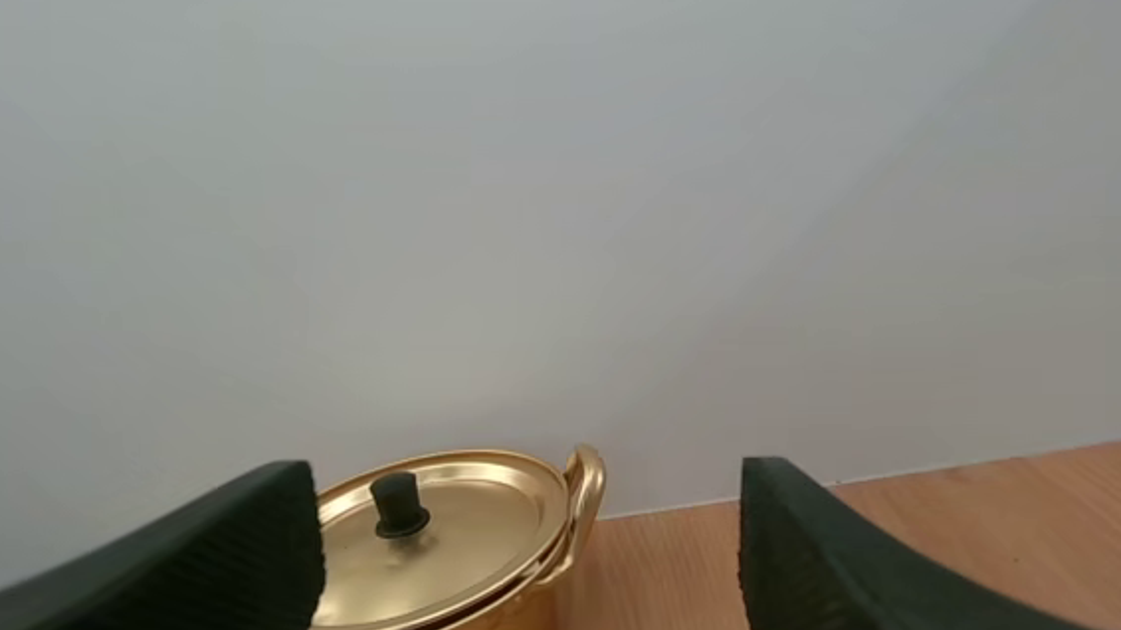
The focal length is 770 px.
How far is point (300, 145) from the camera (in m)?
0.45
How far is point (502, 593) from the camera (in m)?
0.34
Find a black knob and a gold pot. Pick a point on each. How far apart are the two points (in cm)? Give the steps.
Black knob: at (403, 516), depth ≈ 38.1 cm
Gold pot: at (454, 547), depth ≈ 36.8 cm
Offset in the image plane ≈ 3.0 cm
Depth offset = 38.1 - 36.8 = 1.3 cm
Total distance = sqrt(offset in the image plane^2 + depth offset^2) = sqrt(3.0^2 + 1.3^2) = 3.3 cm
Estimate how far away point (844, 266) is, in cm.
47.2
